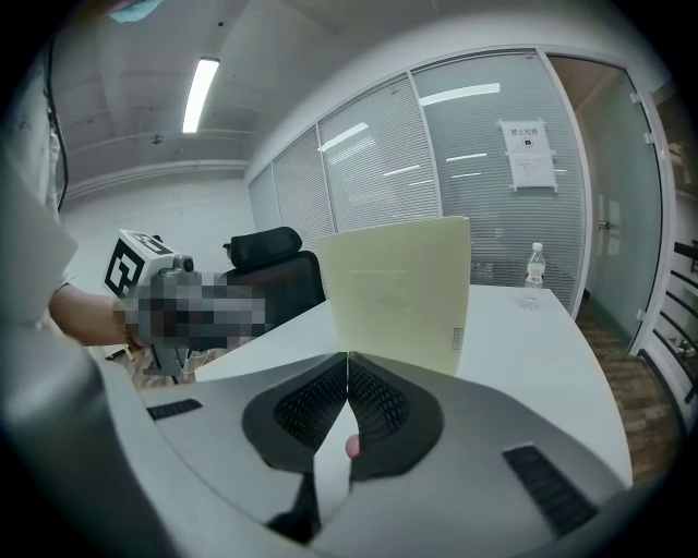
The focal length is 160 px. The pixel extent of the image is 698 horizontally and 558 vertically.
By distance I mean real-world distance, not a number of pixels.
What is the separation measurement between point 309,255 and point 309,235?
1.26 metres

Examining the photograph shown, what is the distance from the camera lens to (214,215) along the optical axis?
8.069 ft

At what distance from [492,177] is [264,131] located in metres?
3.14

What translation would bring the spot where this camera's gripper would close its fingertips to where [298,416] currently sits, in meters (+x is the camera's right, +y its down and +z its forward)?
(-0.018, 0.016, -0.042)

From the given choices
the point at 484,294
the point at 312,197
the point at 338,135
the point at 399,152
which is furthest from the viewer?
the point at 312,197

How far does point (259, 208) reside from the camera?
2686 mm

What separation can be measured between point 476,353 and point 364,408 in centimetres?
39.5

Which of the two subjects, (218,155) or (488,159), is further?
(218,155)

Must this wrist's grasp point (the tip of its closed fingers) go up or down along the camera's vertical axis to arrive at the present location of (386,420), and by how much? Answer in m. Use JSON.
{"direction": "down", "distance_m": 0.022}

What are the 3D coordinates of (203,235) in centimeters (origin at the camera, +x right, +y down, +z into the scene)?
(-265.2, -72.2, 235.7)

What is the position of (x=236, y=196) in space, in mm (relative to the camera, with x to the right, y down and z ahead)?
(-2256, -1565, 2695)

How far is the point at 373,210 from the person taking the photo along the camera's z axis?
141.0cm

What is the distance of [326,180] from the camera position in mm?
1612

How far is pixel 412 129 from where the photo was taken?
3.198ft

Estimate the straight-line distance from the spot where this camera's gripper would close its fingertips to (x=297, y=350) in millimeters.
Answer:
419

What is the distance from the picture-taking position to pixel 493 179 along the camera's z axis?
792 millimetres

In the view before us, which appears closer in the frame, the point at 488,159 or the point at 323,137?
the point at 488,159

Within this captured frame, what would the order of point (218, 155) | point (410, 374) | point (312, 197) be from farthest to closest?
point (218, 155) → point (312, 197) → point (410, 374)

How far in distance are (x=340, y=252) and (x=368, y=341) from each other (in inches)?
6.68

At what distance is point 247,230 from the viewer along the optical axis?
2.90m

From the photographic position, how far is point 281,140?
5.996 ft

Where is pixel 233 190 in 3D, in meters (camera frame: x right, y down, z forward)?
(-2.300, -1.696, 2.649)

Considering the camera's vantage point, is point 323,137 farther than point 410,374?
Yes

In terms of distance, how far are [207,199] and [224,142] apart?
3.861ft

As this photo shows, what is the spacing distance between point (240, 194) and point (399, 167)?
3.14 m

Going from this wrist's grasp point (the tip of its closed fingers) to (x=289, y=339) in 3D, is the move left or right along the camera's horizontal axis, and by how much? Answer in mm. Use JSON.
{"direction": "left", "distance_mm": 197}

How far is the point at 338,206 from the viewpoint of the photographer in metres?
1.62
